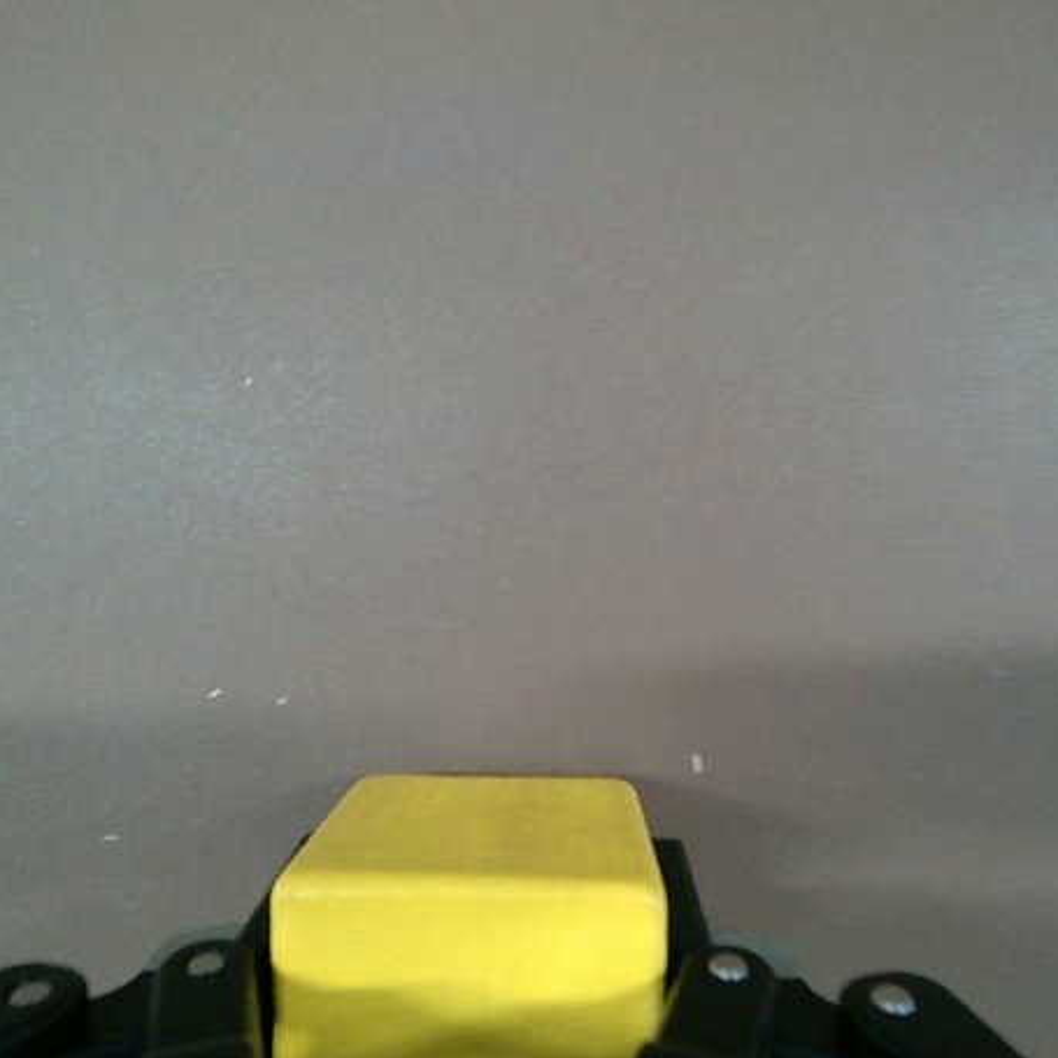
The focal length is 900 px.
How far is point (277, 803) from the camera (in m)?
0.167
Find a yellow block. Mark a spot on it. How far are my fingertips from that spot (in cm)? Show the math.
Where the fingertips would meet: pixel (497, 889), depth: about 16.4 cm
Yellow block: pixel (470, 919), depth: about 11.1 cm
Ahead = object depth - fingertip depth = 11.1 - 16.4 = -5.3 cm
Right of the fingertips: about 0.0 cm
Down from the fingertips: about -1.5 cm
Distance = sqrt(ahead^2 + right^2 + down^2) = sqrt((-5.3)^2 + 0.0^2 + (-1.5)^2) = 5.5 cm
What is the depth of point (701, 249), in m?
0.160
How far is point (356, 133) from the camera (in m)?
0.166
